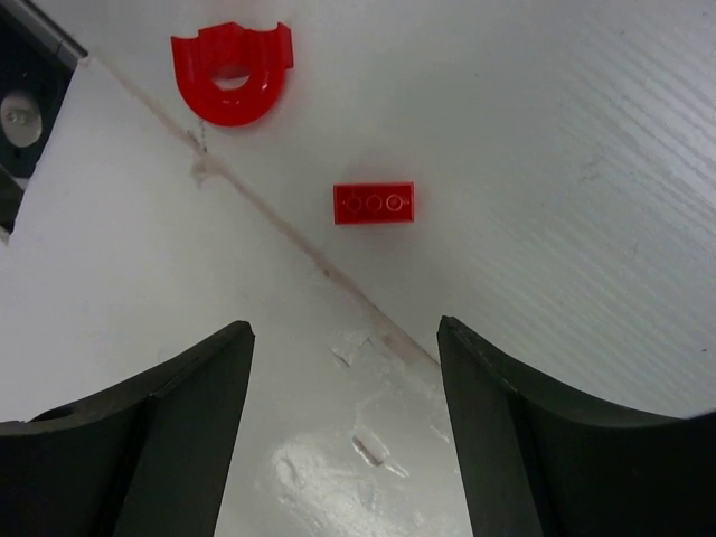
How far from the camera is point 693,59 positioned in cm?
14.3

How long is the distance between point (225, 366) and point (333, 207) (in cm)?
9.4

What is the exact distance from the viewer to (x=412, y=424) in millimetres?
198

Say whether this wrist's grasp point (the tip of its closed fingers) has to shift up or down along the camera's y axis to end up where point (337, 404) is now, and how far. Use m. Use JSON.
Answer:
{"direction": "down", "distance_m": 0.044}

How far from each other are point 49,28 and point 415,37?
191 millimetres

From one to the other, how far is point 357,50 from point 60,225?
0.192m

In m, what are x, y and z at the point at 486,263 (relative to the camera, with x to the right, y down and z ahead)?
(0.050, -0.003, 0.176)

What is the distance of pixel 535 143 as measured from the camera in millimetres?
162

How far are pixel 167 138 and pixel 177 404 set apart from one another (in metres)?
0.165

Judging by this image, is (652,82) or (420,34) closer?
(652,82)

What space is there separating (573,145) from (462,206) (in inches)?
1.76

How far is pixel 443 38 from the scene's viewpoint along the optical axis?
166 mm

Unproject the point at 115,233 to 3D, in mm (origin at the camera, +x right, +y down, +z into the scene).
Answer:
(-131, -21, 235)

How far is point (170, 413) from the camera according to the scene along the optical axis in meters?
0.086

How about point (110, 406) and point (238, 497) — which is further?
point (238, 497)

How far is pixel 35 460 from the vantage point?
5.1cm

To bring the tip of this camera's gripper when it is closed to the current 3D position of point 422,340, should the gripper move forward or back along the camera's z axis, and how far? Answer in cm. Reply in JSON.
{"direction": "forward", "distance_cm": 4.1}

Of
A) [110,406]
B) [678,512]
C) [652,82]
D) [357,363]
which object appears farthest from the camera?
[357,363]

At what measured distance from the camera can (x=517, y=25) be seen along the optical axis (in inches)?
6.19

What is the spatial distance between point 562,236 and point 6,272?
31.2cm

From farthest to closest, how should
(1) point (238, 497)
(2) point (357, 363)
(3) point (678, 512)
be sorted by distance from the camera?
(1) point (238, 497) > (2) point (357, 363) > (3) point (678, 512)

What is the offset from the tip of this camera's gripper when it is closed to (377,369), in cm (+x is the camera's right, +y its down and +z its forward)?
(1.3, 2.5, 5.0)

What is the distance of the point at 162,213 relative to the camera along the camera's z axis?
0.222 metres

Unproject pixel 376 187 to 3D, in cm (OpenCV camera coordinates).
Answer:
(0.6, -3.3, 17.5)

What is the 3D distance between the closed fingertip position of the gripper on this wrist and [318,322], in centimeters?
5.8

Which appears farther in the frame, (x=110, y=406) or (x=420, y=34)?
(x=420, y=34)

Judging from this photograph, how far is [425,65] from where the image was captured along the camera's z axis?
170mm
